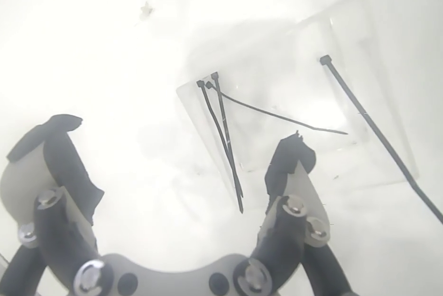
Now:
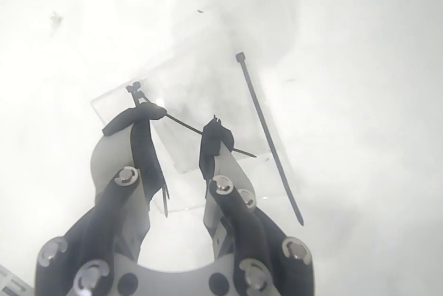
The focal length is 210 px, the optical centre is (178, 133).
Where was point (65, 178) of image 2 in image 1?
[103, 170]
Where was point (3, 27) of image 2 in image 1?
[84, 10]
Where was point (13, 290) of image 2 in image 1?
out of view
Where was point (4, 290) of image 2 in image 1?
out of view
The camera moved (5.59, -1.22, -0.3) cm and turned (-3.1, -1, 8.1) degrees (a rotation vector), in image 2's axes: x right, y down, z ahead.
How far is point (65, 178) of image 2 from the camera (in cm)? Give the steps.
Same point in image 1: (103, 170)
Lens distortion: small
With the camera's turn undone = (103, 170) rotated by (3.1, 1, -8.1) degrees = (113, 168)
Shift in x = 113 − 65 = 48 px
Pixels from centre = 113 − 178 = -65 px
Depth = (focal length × move right − pixels from centre × move ahead) / shift = (210 × 5.59 − (-65) × (-0.3)) / 48 = (1173.9 − 19.5) / 48 = 1154.4 / 48 = 24.1 cm
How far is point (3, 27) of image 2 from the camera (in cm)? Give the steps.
Same point in image 1: (84, 10)
Lens distortion: small
With the camera's turn undone = (84, 10) rotated by (3.1, 1, -8.1) degrees = (68, 10)
Shift in x = 68 − 3 = 65 px
Pixels from centre = 68 − 178 = -110 px
Depth = (focal length × move right − pixels from centre × move ahead) / shift = (210 × 5.59 − (-110) × (-0.3)) / 65 = (1173.9 − 33) / 65 = 1140.9 / 65 = 17.6 cm
